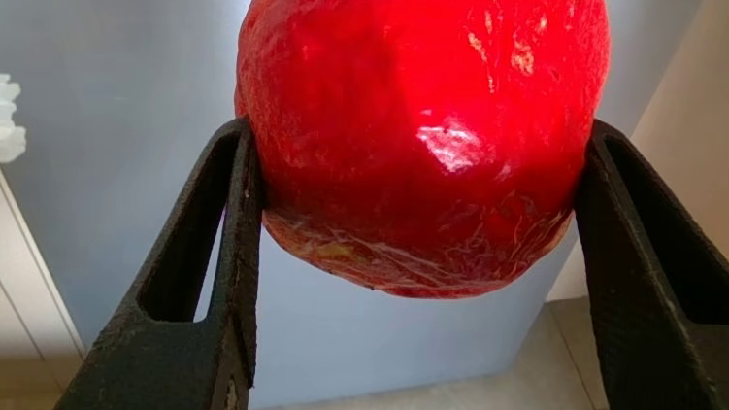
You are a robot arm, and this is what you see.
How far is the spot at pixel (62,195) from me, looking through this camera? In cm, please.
~55.5 cm

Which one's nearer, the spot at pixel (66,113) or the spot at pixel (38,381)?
the spot at pixel (66,113)

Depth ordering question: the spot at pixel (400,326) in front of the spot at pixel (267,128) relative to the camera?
no

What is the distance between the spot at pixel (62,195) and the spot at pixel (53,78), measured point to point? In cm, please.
~13.3 cm

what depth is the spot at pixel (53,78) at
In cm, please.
~46.0 cm

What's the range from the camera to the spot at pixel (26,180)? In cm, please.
~53.4 cm

